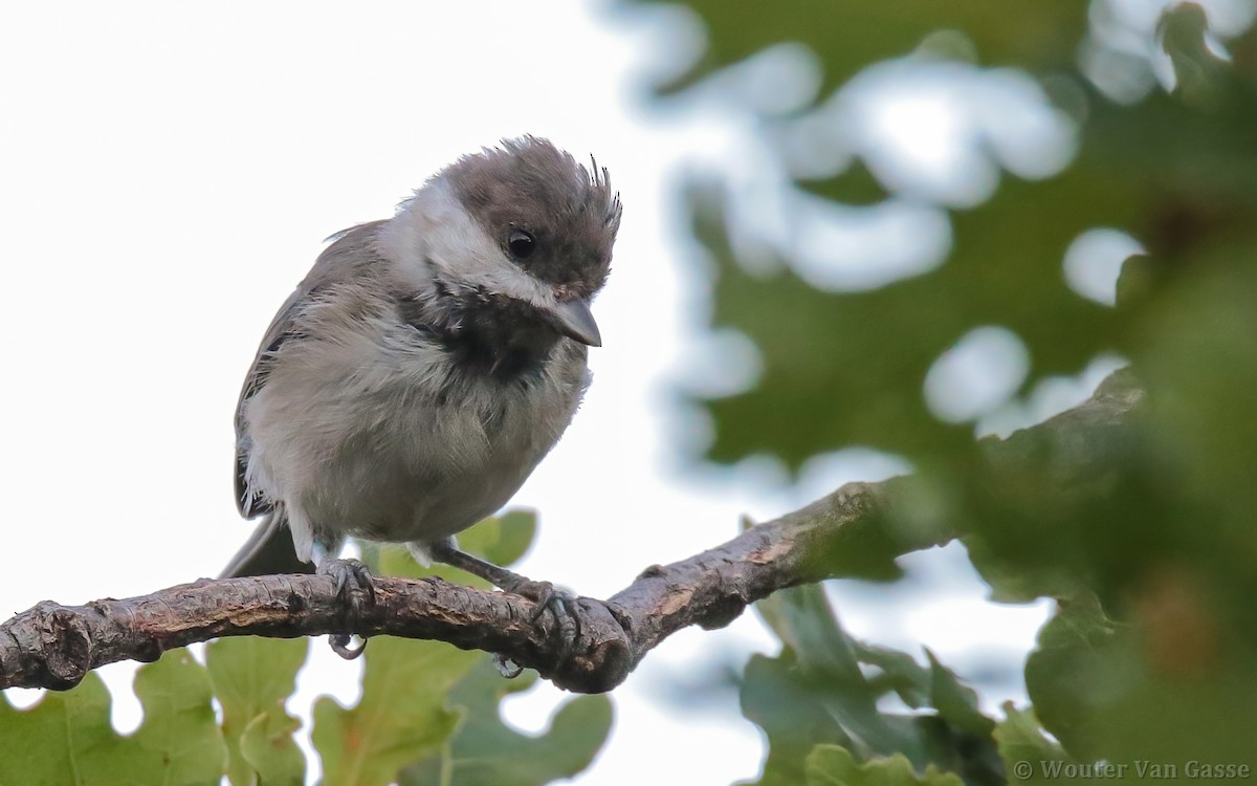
1. Would the bird at [425, 366] go between two walls 30 millimetres apart? Return a boolean.
False
2. what is distance of the bird at [425, 366] to the camera
In mm, please.
269
